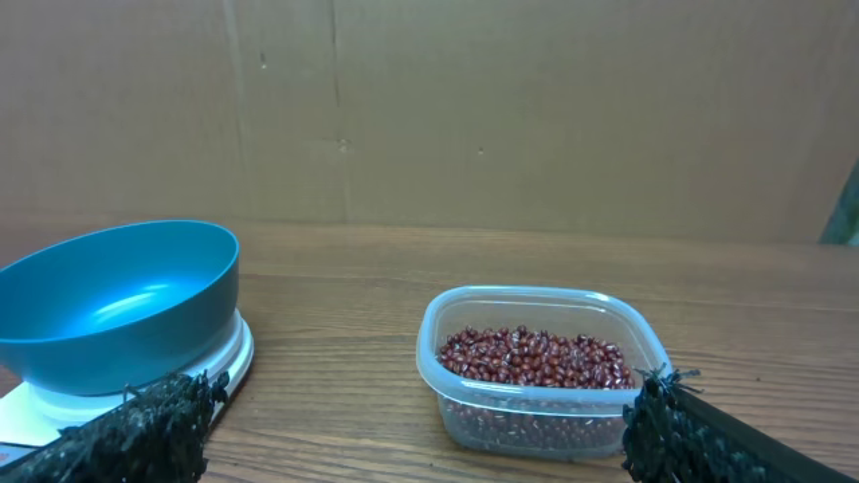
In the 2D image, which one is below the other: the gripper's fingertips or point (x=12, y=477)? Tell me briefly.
In the 2D image, point (x=12, y=477) is below the gripper's fingertips.
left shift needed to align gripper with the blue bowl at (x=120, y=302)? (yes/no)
Yes
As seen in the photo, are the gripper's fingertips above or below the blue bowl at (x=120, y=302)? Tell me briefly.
In the photo, the gripper's fingertips are below the blue bowl at (x=120, y=302).
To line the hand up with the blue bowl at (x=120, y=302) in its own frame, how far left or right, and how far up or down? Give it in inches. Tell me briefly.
You'd move 10.5 in to the left and 5.3 in down.
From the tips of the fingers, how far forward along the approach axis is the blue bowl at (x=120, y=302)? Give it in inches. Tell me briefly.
Estimated 9.6 in.
